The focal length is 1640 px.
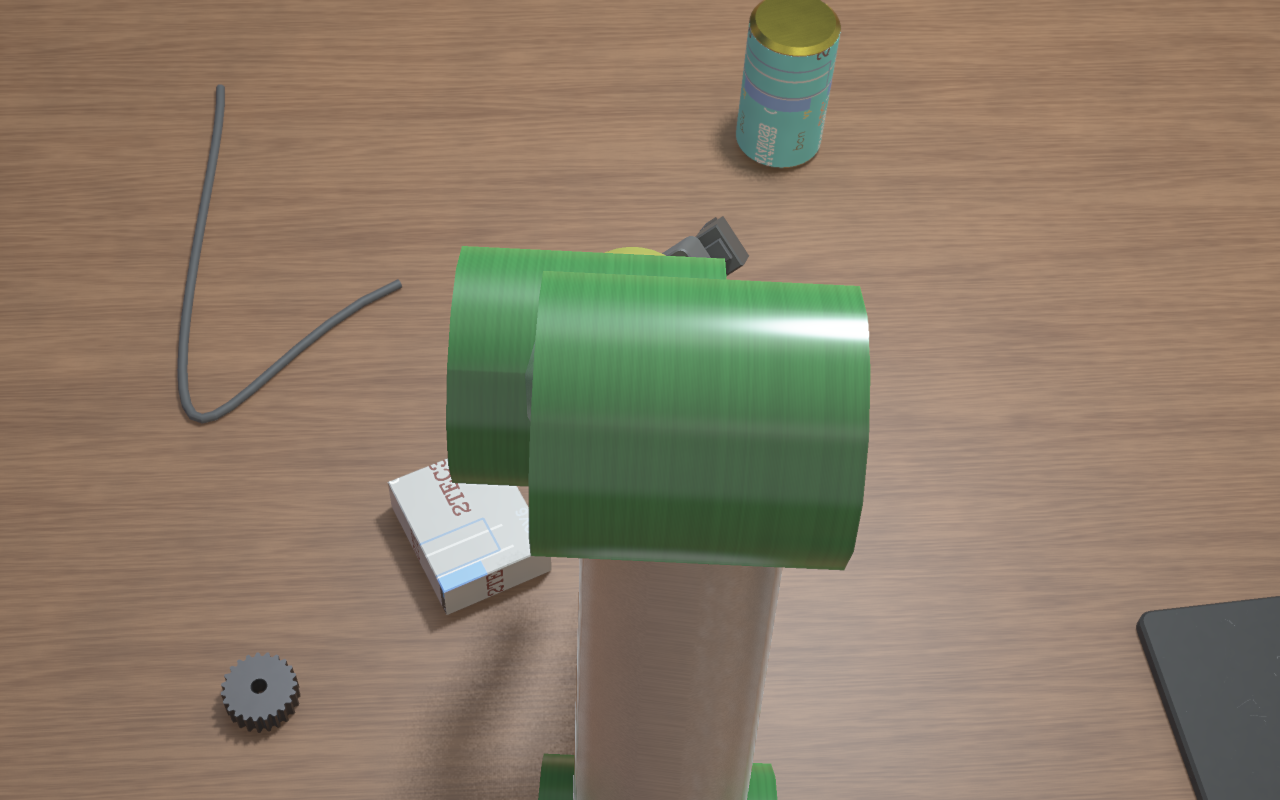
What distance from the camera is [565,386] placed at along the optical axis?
1.664ft

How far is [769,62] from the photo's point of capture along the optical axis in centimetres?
117.5

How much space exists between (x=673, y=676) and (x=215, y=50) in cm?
88.8

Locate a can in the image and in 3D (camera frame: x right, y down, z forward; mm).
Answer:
(786, 81), at (106, -229, 1183)

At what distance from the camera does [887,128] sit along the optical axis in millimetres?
1290

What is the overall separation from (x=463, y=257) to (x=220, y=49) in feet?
2.48

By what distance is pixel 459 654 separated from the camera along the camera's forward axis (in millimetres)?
1009

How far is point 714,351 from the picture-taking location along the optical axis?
1.679 feet

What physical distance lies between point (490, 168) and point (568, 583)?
365mm

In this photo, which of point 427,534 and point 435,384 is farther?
point 435,384

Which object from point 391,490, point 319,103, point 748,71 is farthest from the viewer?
point 319,103

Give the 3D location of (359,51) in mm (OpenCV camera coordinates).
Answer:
(-225, -280, 1318)

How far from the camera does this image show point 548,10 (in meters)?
1.35

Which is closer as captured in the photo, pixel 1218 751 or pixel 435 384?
pixel 1218 751

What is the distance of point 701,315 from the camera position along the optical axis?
20.47 inches

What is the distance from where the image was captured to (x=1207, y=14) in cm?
138.4

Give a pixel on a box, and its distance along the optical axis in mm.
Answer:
(465, 535), 1024 mm

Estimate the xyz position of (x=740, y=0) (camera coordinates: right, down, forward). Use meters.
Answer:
(0.084, -0.334, 1.372)

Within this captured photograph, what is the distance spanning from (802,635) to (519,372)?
1.517ft
